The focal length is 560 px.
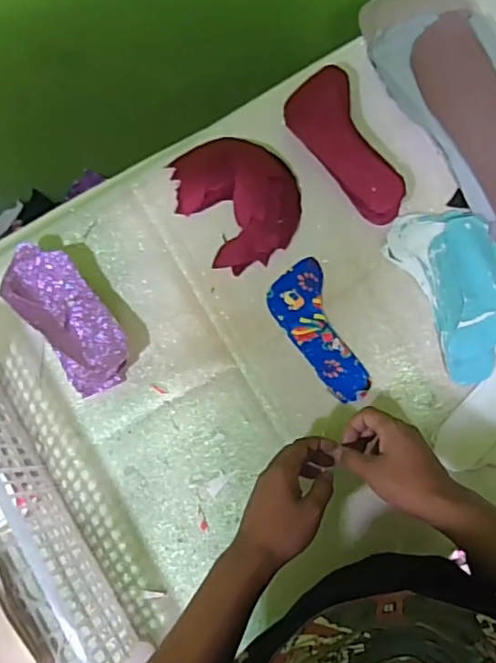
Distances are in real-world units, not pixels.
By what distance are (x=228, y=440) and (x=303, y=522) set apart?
7.72 inches

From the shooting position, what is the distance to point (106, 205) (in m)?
0.760

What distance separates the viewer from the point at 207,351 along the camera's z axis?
27.78 inches

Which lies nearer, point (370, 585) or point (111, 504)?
point (370, 585)

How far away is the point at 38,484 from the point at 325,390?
0.366 metres

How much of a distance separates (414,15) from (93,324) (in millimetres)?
520

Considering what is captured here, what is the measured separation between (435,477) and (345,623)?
182mm

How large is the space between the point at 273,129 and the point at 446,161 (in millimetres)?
212

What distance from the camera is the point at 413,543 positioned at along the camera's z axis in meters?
0.601

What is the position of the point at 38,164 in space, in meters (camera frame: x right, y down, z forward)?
(-0.456, -0.358, 1.349)

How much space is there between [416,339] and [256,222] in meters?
0.239

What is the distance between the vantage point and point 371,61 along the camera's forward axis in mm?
719

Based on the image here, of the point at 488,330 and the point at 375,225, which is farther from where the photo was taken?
the point at 375,225

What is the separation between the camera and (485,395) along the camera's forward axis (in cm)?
64.0

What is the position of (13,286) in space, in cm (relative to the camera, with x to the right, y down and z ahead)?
(-27.3, -4.8, 70.0)

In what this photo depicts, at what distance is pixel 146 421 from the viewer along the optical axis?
2.294 ft

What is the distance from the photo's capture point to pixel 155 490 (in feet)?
2.249

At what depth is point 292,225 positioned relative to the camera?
71.5 cm

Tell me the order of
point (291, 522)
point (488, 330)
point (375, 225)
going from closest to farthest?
1. point (291, 522)
2. point (488, 330)
3. point (375, 225)

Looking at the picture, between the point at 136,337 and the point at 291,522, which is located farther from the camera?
the point at 136,337

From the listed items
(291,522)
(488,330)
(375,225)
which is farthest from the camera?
(375,225)

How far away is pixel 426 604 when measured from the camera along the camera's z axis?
0.389 meters

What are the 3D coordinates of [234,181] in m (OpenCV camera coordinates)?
(-0.014, -0.178, 0.718)
